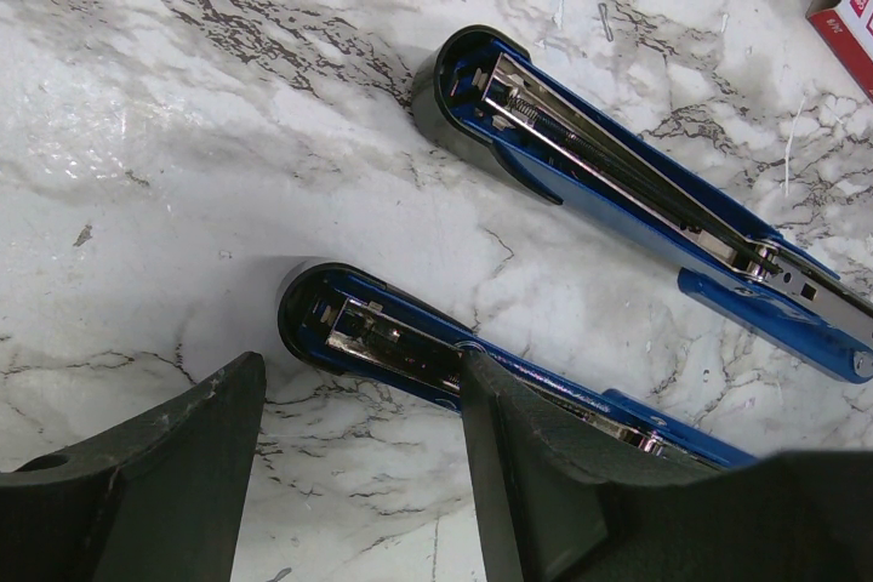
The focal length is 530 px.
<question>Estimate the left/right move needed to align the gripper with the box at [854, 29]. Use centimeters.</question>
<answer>19.0 cm to the right</answer>
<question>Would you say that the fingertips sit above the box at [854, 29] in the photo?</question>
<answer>no</answer>
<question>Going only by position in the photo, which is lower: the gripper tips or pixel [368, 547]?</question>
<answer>pixel [368, 547]</answer>
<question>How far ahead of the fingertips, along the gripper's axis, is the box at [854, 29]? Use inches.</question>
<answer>approximately 5.0 in</answer>
